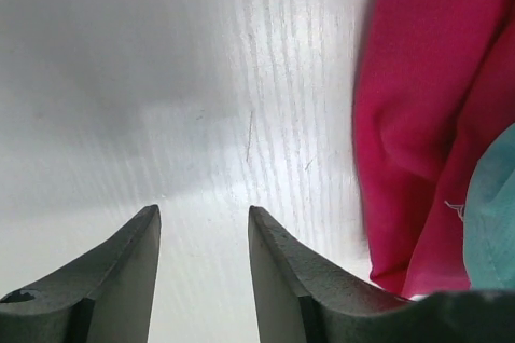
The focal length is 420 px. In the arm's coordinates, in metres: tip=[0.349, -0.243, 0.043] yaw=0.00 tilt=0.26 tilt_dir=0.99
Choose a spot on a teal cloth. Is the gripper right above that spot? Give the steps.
Teal cloth: at (507, 201)
Going straight down, the gripper lands at: (193, 167)
Gap right in the image ≈ 0.087 m
Gap up in the image ≈ 0.022 m (measured in the arm's xy plane; from this camera angle, the point appears below the landing spot)
Image right, in the arm's axes = (cos(yaw), sin(yaw)) = (cos(0.00), sin(0.00)) = (1.000, 0.000)
Image up, in the arm's axes = (-sin(yaw), cos(yaw)) = (0.000, 1.000)
Move = gap right · image right + gap up · image up = 0.087 · (1.000, 0.000) + 0.022 · (0.000, 1.000) = (0.087, 0.022) m
Goal = tip + move = (0.349, -0.243) + (0.087, 0.022) = (0.436, -0.221) m
Length of the move = √(0.087² + 0.022²) = 0.090 m
Lined up (within 0.02 m)? 0.090 ≥ 0.02, so no
